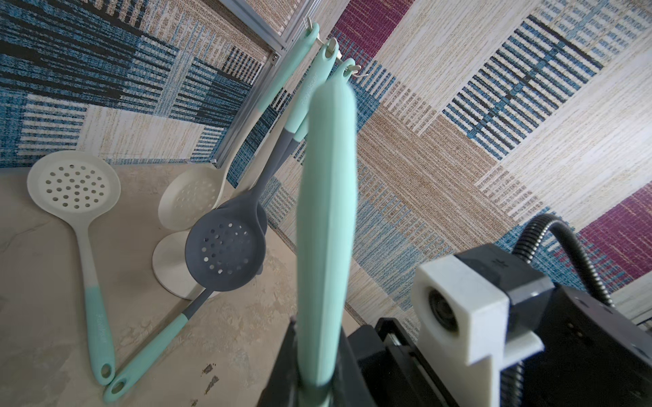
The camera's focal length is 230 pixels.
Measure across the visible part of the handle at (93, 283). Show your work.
True size ≈ 20.6 cm
Endpoints: (87, 227), (105, 385)
Size in pixels = √((105 - 87)² + (385 - 227)²) = 159 px
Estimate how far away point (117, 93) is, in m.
0.414
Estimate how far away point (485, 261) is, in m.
0.106
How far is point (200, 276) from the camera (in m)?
0.298
